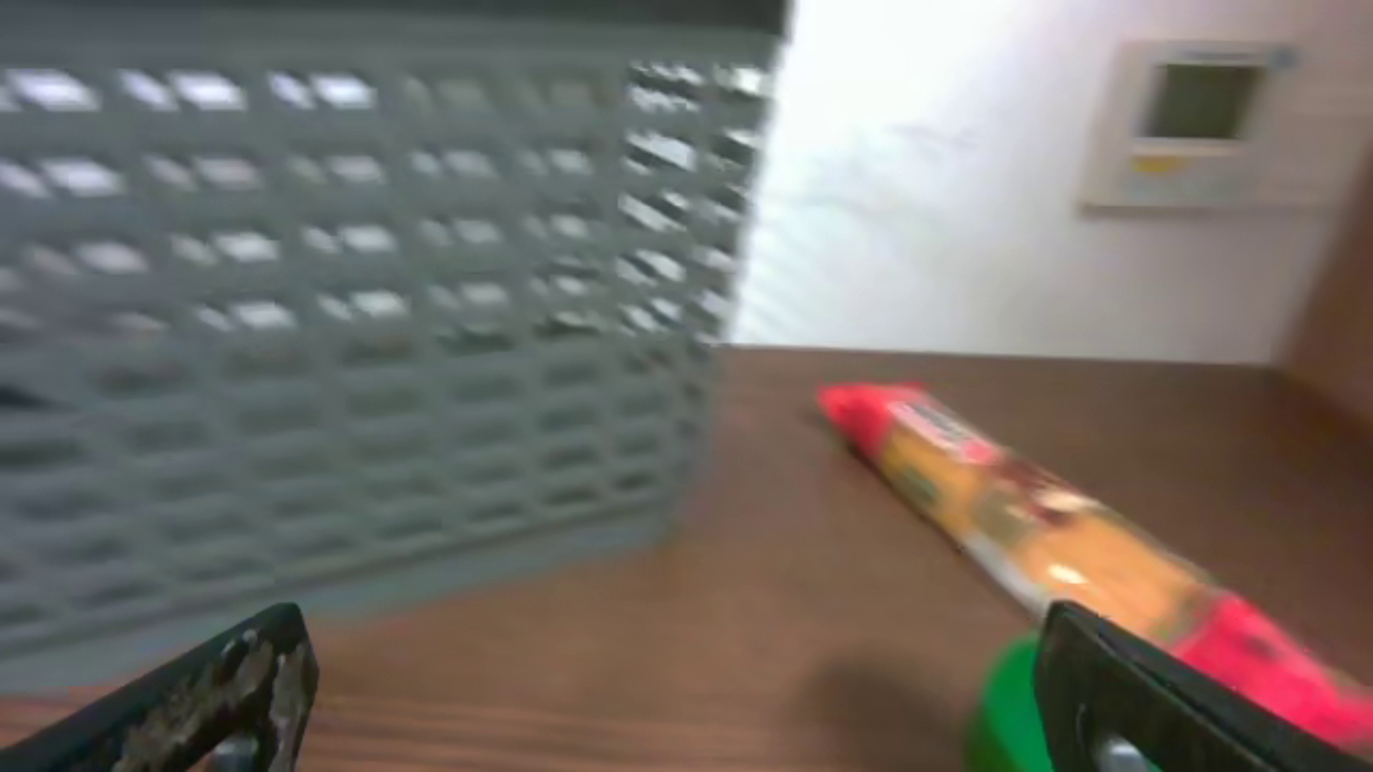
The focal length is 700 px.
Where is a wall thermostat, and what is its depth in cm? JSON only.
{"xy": [1193, 93], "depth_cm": 53.6}
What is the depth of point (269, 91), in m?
0.198
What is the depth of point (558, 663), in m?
0.312
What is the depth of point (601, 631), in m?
0.329
